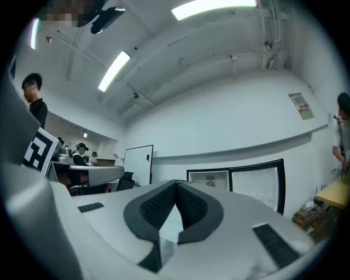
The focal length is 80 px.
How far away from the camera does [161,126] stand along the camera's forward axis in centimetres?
194.5

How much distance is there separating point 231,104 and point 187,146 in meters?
1.063

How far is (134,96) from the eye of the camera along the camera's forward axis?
1.819 m

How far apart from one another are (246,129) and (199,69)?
4.593 ft

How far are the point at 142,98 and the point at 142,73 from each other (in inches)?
26.35

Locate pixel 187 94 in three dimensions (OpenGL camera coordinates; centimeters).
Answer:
(28.8, 107.9, -184.7)

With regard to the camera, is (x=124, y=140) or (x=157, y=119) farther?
(x=124, y=140)

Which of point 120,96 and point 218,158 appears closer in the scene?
point 218,158

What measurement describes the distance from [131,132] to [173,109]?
181.9cm

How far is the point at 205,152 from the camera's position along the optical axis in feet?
4.004

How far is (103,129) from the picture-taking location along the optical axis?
242.0cm

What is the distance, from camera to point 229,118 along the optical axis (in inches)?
45.91

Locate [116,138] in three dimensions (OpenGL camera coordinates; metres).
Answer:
(-2.291, 0.008, -2.835)

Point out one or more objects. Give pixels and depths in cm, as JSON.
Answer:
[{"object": "small yellowish container", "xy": [210, 184], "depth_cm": 82.0}]

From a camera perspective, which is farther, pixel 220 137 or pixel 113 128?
pixel 113 128

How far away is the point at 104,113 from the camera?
8.183 ft

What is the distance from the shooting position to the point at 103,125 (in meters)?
2.410

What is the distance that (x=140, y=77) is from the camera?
173.6 centimetres
